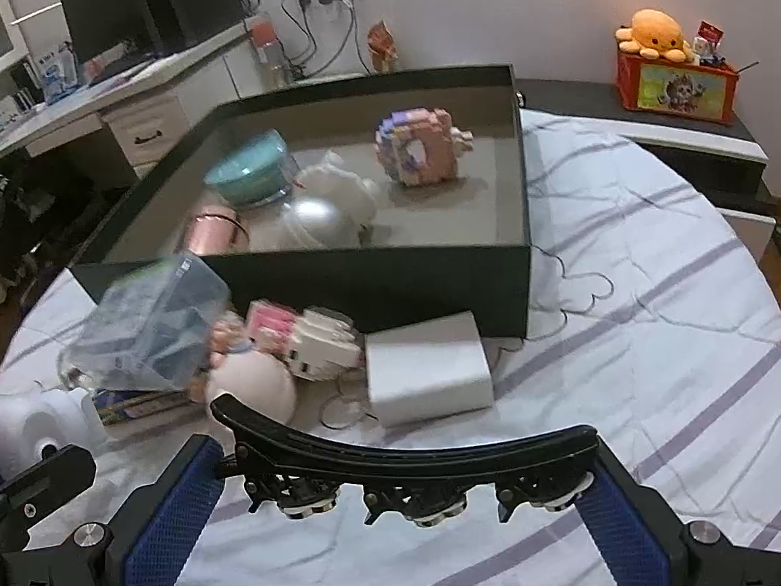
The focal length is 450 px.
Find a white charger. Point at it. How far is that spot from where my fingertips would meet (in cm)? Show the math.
Where the fingertips would meet: pixel (395, 442), depth ~ 12.9 cm
White charger: pixel (427, 370), depth ~ 18.0 cm
Forward = object depth - fingertip depth = 18.0 - 12.9 = 5.1 cm
Right of the fingertips ~ 1.3 cm
Down from the fingertips ~ -1.6 cm
Distance = sqrt(forward**2 + right**2 + down**2) = sqrt(5.1**2 + 1.3**2 + (-1.6)**2) = 5.5 cm
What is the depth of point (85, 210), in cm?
167.4
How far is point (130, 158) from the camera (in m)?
1.125
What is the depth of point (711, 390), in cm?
16.2
